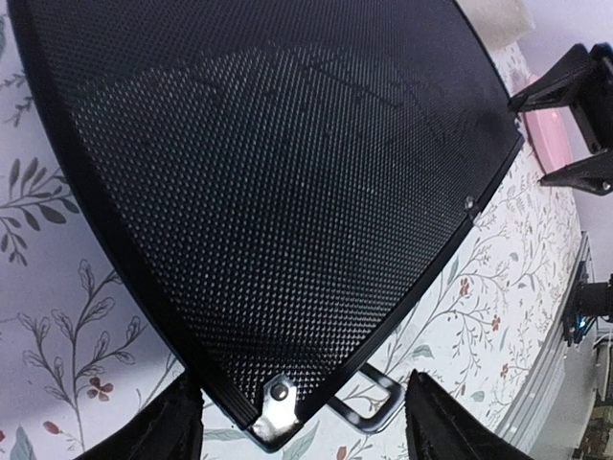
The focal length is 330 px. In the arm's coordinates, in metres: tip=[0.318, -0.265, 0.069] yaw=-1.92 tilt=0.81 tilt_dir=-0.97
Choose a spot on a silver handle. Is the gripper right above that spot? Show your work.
Silver handle: pixel (377, 422)
Spot straight below the gripper: (302, 389)
Error right in the picture: about 0.032 m
Error up in the picture: about -0.020 m
Picture right, in the arm's axes = (cos(yaw), sin(yaw)) = (cos(-1.92), sin(-1.92)) = (-0.342, -0.940)
Picture up, in the arm's axes = (-sin(yaw), cos(yaw)) = (0.940, -0.342)
Move = error right * picture right + error up * picture up = 0.032 * (-0.342, -0.940) + (-0.020) * (0.940, -0.342) = (-0.030, -0.023) m
New position = tip + move = (0.318, -0.265) + (-0.030, -0.023) = (0.288, -0.288) m
Distance to move = sqrt((-0.030)^2 + (-0.023)^2) = 0.038 m
Lined up (within 0.02 m)? 0.038 >= 0.02, so no
